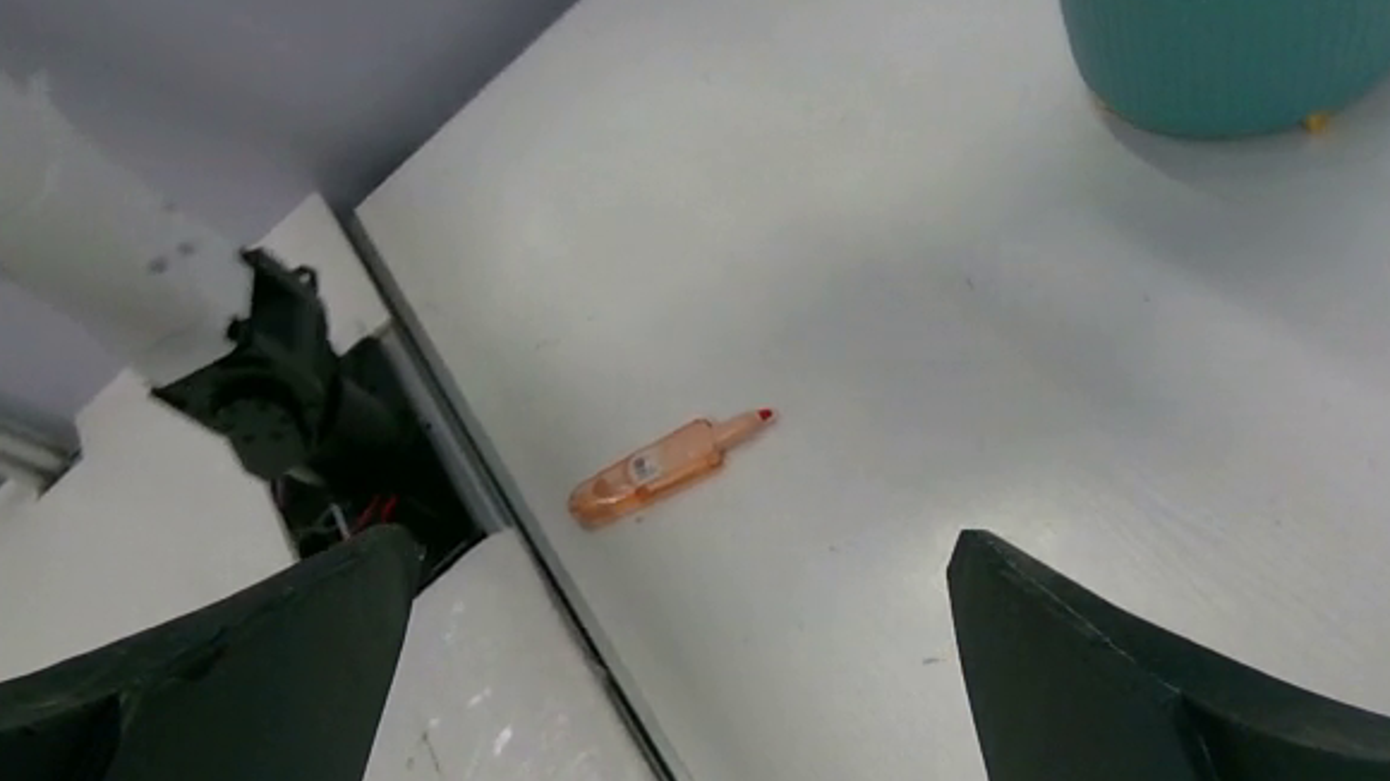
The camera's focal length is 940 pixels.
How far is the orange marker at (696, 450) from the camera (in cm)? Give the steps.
Real size: about 11.1 cm
Edge pixels: (575, 514), (772, 410)
Apparent size = sqrt((772 - 575)^2 + (514 - 410)^2) = 223 px
Depth = focal length * real size / apparent size = 940 * 11.1 / 223 = 46.8 cm
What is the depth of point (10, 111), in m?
0.348
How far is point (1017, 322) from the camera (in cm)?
42.0
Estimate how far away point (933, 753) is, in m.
0.355
